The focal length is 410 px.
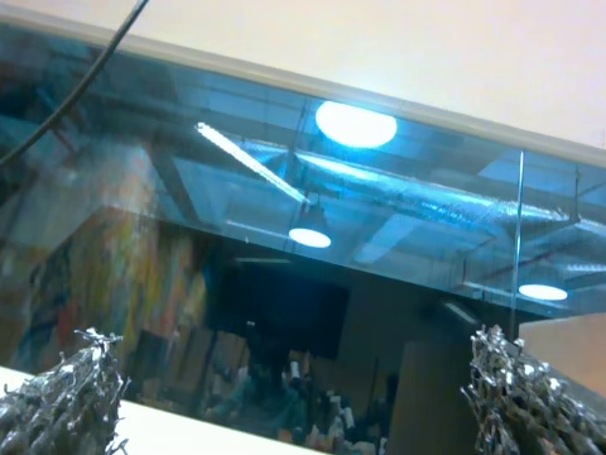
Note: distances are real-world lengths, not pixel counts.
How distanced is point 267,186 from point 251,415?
645mm

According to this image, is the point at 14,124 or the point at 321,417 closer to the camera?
the point at 321,417

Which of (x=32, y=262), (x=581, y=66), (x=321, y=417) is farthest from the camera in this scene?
(x=581, y=66)

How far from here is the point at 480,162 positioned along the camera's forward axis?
127.2 cm

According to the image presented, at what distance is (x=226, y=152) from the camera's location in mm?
1276

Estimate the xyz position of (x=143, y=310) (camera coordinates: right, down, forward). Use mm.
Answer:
(-440, 228, 1112)

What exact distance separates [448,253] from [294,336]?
0.528 metres

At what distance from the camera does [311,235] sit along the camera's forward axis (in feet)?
4.051

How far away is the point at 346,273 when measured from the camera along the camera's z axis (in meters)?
1.195

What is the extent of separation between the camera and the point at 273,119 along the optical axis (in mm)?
1300

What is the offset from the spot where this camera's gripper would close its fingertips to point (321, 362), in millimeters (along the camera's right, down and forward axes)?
(51, 322, 996)

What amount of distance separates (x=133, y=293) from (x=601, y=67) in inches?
58.72

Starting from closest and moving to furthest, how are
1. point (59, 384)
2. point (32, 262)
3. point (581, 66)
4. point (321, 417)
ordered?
point (59, 384)
point (321, 417)
point (32, 262)
point (581, 66)

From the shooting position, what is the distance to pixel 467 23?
1.220 metres

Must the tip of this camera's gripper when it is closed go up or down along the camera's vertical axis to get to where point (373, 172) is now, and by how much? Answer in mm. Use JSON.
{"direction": "up", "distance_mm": 203}

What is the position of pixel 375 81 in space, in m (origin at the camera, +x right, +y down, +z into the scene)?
(0.212, -0.428, 1.206)

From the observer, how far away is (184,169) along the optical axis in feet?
4.133

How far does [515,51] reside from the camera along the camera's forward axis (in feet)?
3.977

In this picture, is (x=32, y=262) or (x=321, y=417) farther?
(x=32, y=262)

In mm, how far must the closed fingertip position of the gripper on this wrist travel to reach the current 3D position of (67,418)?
45

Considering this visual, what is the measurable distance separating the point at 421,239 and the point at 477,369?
47.81 inches

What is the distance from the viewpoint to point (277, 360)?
108.7 centimetres

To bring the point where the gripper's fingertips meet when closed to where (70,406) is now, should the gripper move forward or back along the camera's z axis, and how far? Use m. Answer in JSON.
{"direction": "back", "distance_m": 0.022}

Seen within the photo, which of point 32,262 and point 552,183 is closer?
point 32,262

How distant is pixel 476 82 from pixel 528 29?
223 millimetres

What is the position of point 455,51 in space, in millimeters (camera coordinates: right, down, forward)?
(446, -518, 1214)

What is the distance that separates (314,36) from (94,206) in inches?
32.90
